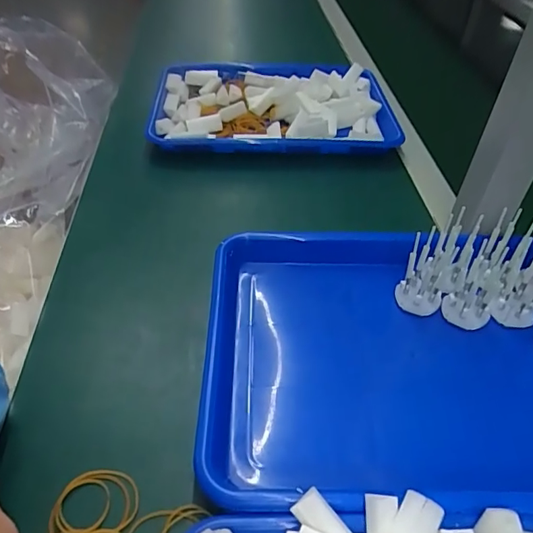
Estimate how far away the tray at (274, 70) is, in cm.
66.8
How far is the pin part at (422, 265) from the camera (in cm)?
39.8
